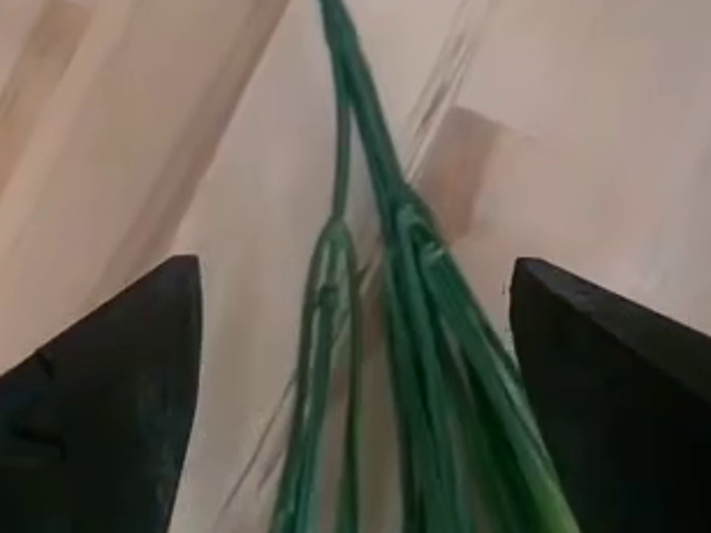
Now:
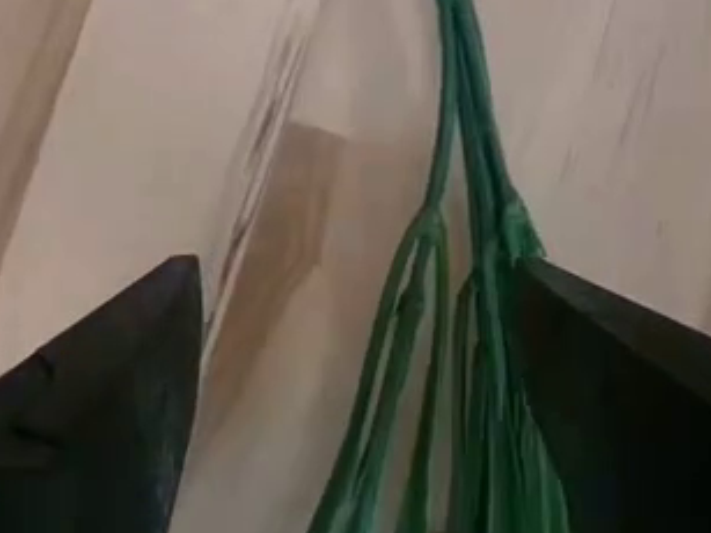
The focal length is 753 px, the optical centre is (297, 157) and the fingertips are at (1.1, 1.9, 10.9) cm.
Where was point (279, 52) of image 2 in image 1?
[451, 44]
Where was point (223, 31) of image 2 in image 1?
[401, 27]
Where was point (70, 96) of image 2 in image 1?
[259, 81]
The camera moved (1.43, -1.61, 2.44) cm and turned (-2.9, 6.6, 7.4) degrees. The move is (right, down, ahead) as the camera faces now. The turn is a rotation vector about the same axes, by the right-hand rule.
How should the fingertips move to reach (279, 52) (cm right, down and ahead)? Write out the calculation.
Match in image 1: (451, 44)
Lens distortion: small
Corrected for the turn = (451, 44) rotated by (2.9, -6.6, -7.4) degrees = (345, -6)
Parallax in x = 345 - 279 = 66 px
Pixels from centre = 345 - 297 = 48 px
Depth = (focal length * move right - pixels from centre * move ahead) / parallax = (753 * 1.43 - 48 * 2.44) / 66 = (1076.79 - 117.12) / 66 = 959.67 / 66 = 14.5 cm
Right of the camera = (x - centre x) * depth / focal length = (279 - 297) * 14.5 / 753 = -0.3 cm
Down from the camera = (y - centre y) * depth / focal length = (52 - 157) * 14.5 / 753 = -2.0 cm
Offset = (right, down, depth) - fingertips = (-0.3, -2.0, 14.5) - (1.1, 1.9, 10.9) = (-1.4, -3.9, 3.6) cm
Between the fingers? no
